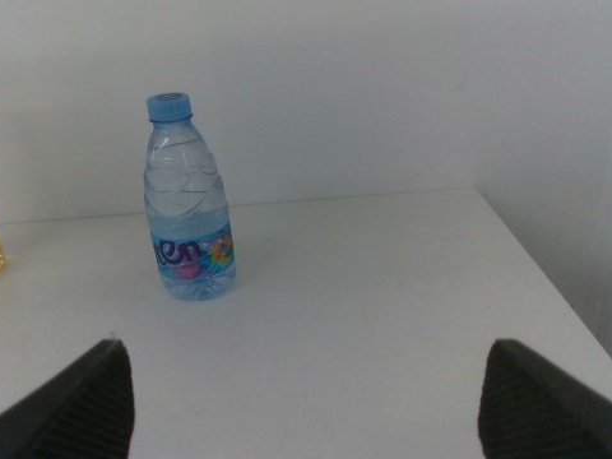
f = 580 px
What is the depth value of pixel (450, 321)? I need it in cm. Reply in plain English.
=> Approximately 44.3 centimetres.
Find the distance between pixel (109, 174) and the camera. I need it in cm. Reply in plain English.
=> 62.9 centimetres.
Which sits closer to the camera, pixel (83, 385) or pixel (505, 60), in this frame? Reply in plain English.
=> I'd say pixel (83, 385).
